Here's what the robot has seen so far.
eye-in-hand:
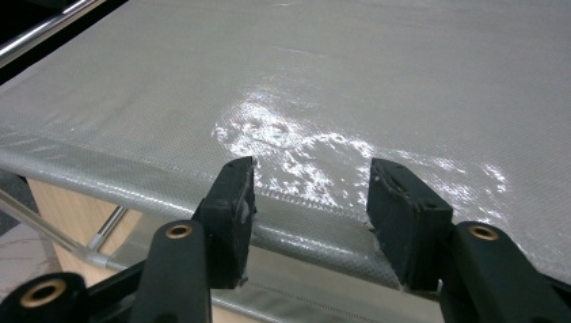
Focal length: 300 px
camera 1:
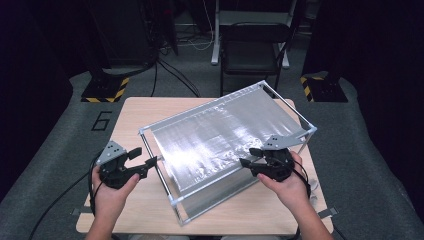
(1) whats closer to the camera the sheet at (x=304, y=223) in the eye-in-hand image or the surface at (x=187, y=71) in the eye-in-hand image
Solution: the sheet at (x=304, y=223) in the eye-in-hand image
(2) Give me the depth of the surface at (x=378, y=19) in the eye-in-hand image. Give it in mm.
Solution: 308 millimetres
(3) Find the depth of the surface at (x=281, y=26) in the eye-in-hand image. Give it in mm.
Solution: 302 millimetres
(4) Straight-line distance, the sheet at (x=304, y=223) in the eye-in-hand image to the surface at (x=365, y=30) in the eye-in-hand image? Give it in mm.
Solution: 238 millimetres
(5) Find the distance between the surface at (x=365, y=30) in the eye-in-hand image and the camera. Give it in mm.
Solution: 292 millimetres
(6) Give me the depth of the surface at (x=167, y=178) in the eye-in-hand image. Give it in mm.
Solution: 164 millimetres
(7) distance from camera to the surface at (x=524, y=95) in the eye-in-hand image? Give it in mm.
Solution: 222 millimetres
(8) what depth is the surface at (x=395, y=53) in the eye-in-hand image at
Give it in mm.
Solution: 264 millimetres
